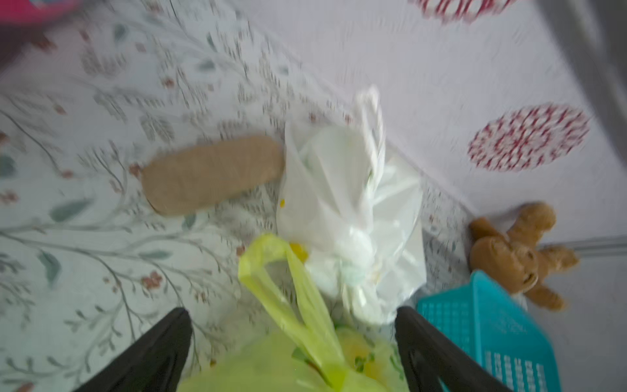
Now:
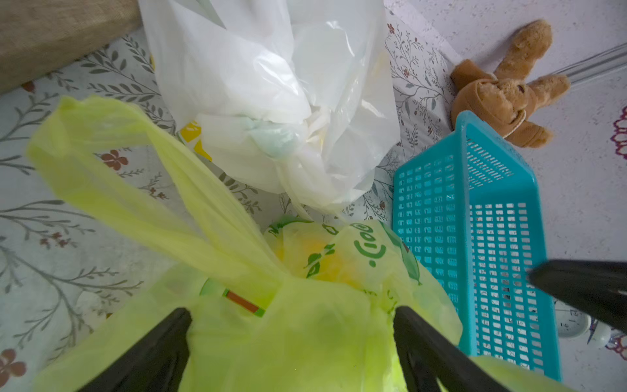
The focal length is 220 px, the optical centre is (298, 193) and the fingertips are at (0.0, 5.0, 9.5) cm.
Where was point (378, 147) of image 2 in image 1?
[409, 283]
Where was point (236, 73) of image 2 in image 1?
[342, 238]
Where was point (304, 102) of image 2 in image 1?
[372, 256]
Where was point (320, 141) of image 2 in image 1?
[376, 278]
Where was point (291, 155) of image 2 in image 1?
[358, 285]
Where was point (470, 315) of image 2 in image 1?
out of view
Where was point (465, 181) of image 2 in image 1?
[477, 330]
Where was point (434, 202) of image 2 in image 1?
[452, 339]
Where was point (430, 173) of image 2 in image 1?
[448, 312]
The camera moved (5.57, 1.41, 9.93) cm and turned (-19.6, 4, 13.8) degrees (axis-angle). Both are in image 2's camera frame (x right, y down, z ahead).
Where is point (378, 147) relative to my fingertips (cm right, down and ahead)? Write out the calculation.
Match in image 1: (409, 283)
Lens distortion: small, but non-square pixels can throw off triangulation
Depth ≈ 19.1 cm
Right of the camera ≈ 7.0 cm
Down from the camera ≈ -3.8 cm
From the fingertips = (right, down, depth) − fingertips = (7.0, -3.8, 19.1) − (0.0, 5.0, 9.5) = (7.0, -8.8, 9.6) cm
Is that point where the fingertips would close? no
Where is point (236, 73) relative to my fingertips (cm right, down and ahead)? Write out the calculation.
Match in image 1: (342, 238)
Lens distortion: small
Corrected for the turn = (342, 238) rotated by (19.6, -4, -13.8) degrees = (326, 153)
Disparity in x = 326 − 236 = 90 px
Pixels from centre = 326 − 298 = 28 px
Depth = (focal length × move right − pixels from centre × move ahead) ÷ disparity = (220 × 5.57 − 28 × 9.93) ÷ 90 = (1225.4 − 278.04) ÷ 90 = 947.36 ÷ 90 = 10.5 cm
Right of the camera ≈ -3.0 cm
Down from the camera ≈ -5.4 cm
From the fingertips = (right, down, depth) − fingertips = (-3.0, -5.4, 10.5) − (0.0, 5.0, 9.5) = (-3.0, -10.4, 1.0) cm
Is that point where the fingertips would close? no
